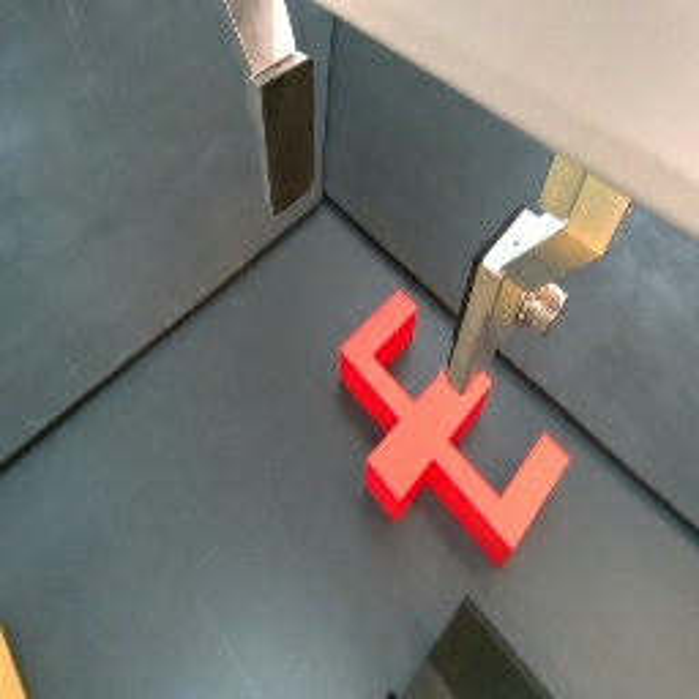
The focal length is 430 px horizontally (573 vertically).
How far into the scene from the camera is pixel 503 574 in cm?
27.7

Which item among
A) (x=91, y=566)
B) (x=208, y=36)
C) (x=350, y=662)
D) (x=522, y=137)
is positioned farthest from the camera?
(x=208, y=36)

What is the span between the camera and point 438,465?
28.2 centimetres

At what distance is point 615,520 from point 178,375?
33.5cm

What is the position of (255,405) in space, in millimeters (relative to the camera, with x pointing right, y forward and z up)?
(-67, 335, -31)

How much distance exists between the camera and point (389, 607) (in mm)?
268

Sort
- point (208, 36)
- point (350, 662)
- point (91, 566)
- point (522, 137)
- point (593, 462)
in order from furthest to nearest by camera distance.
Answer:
point (208, 36)
point (522, 137)
point (593, 462)
point (91, 566)
point (350, 662)

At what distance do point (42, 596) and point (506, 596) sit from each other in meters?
0.30

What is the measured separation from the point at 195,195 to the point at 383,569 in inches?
10.70

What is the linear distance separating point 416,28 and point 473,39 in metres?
0.01

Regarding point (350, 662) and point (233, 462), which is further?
point (233, 462)

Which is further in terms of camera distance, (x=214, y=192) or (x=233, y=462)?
(x=214, y=192)

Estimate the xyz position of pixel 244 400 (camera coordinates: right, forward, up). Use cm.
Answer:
(-7.6, 33.7, -2.8)

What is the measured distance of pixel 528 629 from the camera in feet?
0.86

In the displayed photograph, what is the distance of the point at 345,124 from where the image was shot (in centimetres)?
42.7

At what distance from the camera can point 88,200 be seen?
1.043 feet

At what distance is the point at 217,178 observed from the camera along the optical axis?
0.38 m

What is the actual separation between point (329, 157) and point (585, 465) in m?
0.31

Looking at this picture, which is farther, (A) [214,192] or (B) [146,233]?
(A) [214,192]

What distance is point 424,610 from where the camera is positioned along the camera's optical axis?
268 mm

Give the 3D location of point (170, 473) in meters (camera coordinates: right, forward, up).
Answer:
(-0.124, 0.309, -0.066)

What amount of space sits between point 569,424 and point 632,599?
96 millimetres

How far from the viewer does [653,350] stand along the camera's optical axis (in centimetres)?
29.6
